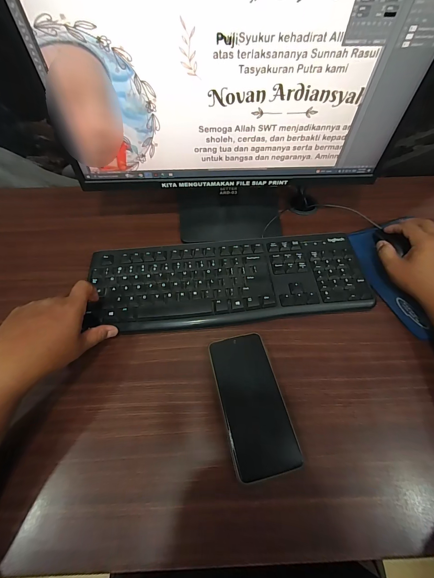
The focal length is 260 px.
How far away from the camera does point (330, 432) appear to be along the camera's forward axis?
319 millimetres

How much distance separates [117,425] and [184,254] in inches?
10.32

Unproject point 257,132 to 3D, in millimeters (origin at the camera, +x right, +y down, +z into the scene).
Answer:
(59, -229, 385)

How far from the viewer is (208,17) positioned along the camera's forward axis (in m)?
0.28

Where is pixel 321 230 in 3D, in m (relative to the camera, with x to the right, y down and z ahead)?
(0.195, -0.109, 0.492)

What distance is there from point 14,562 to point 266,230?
527 mm

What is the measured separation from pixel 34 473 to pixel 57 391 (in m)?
0.09

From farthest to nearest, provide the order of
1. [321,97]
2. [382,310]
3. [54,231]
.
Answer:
[54,231], [382,310], [321,97]

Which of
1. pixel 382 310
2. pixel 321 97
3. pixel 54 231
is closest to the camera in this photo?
pixel 321 97

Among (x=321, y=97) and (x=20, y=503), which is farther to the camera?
(x=321, y=97)

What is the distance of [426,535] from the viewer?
10.57 inches

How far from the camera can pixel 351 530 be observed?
0.27 m

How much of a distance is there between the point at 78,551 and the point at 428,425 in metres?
0.41

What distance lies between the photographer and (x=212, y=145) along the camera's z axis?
15.58 inches

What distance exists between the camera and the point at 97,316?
383 millimetres

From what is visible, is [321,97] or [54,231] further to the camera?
[54,231]

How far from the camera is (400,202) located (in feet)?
2.19

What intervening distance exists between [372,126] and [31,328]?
0.52m

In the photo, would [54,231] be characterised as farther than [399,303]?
Yes

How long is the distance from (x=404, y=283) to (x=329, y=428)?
0.24 m

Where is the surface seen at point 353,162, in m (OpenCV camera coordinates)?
(0.223, -0.207, 0.430)

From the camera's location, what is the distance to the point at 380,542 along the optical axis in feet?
0.87

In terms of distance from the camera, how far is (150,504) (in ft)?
0.93
